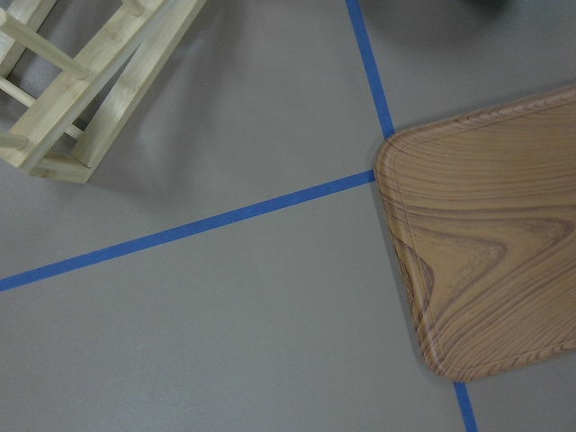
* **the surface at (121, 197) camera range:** 13.8 inches.
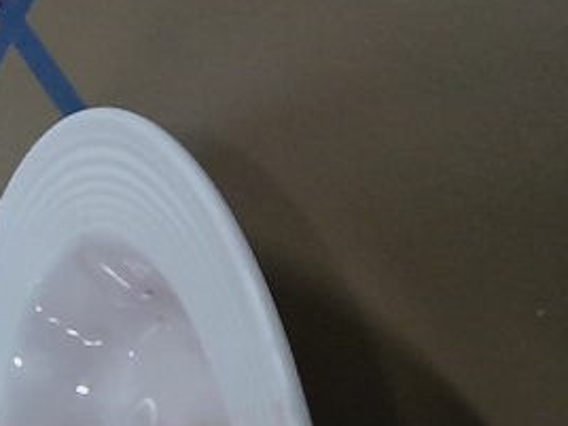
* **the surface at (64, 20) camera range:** 12.3 inches.
